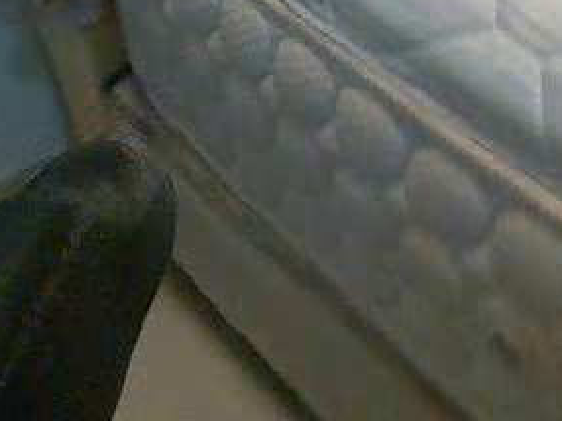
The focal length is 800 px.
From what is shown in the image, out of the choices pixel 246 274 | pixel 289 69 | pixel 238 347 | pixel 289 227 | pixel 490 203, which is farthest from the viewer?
pixel 238 347

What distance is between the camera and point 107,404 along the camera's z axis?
3.38 inches

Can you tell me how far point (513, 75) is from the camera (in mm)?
389

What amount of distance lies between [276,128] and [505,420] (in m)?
0.247

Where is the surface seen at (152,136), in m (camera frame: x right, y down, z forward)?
(-0.129, -0.076, 0.825)

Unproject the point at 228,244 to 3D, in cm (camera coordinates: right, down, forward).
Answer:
(-4.8, 3.1, 78.5)

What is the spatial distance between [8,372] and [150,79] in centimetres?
71.3

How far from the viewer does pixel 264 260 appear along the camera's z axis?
722 mm

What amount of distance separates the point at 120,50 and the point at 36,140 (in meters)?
0.258

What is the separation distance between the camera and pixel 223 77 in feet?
2.016

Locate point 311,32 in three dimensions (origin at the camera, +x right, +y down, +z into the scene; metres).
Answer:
(0.019, -0.114, 0.503)

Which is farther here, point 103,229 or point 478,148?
point 478,148

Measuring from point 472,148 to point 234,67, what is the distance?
0.775ft

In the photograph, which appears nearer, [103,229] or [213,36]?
[103,229]

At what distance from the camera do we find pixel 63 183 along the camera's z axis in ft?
0.275

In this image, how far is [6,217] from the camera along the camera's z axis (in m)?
0.079

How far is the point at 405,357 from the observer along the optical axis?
0.569 meters

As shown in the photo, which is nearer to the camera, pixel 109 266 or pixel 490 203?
pixel 109 266

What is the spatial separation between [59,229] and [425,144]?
0.383 m

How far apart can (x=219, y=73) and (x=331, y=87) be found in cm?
14.6

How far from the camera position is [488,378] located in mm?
475

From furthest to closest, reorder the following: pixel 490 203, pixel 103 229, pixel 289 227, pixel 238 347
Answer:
pixel 238 347, pixel 289 227, pixel 490 203, pixel 103 229

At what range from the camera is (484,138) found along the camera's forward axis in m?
0.407
